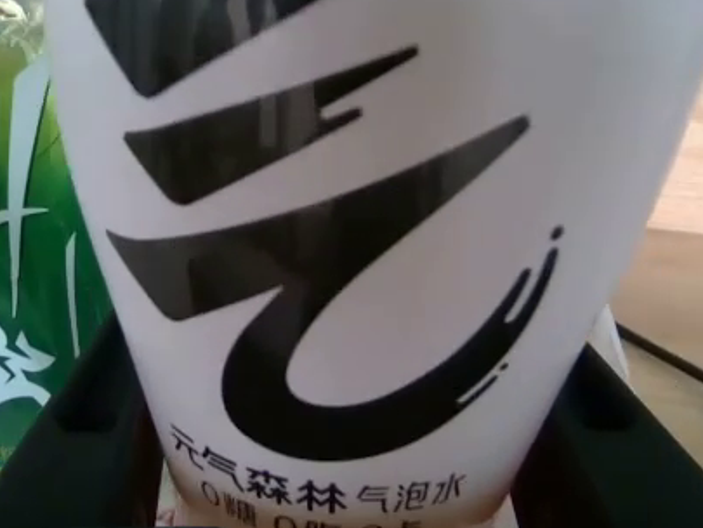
<question>Depth of pixel column 143, row 509 from the viewer, in cm? Leave out the unit.</question>
<answer>8.0</answer>
<question>Depth of pixel column 30, row 113 from the viewer, in cm? Leave out the unit.</question>
<answer>10.2</answer>
<question>Depth of pixel column 26, row 131 from the viewer, in cm? Leave out the unit.</question>
<answer>10.3</answer>
<question>Depth of pixel column 214, row 51 from the viewer, in cm? Leave out the unit.</question>
<answer>4.6</answer>
<question>Depth of pixel column 172, row 450 from the viewer, in cm? Leave out the unit.</question>
<answer>7.7</answer>
<question>Depth of pixel column 197, row 490 from the viewer, in cm? Leave out the unit.</question>
<answer>7.7</answer>
<question>how far apart pixel column 143, row 509 and pixel column 26, row 131
[cm] Leave out the unit.</question>
<answer>7.3</answer>
